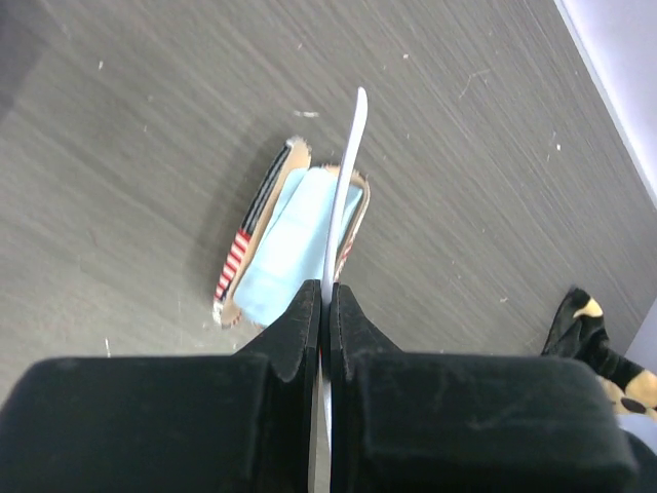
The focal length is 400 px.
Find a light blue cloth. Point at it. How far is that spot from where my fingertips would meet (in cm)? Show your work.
Where the fingertips would meet: pixel (322, 293), depth ≈ 14.9 cm
Light blue cloth: pixel (288, 259), depth ≈ 34.5 cm
Forward = object depth - fingertip depth = 34.5 - 14.9 = 19.6 cm
Right of the fingertips ≈ -3.2 cm
Down from the fingertips ≈ -0.7 cm
Distance = √(forward² + right² + down²) = √(19.6² + (-3.2)² + (-0.7)²) = 19.9 cm
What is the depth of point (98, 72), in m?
0.279
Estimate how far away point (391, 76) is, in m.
0.389
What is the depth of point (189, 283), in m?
0.329
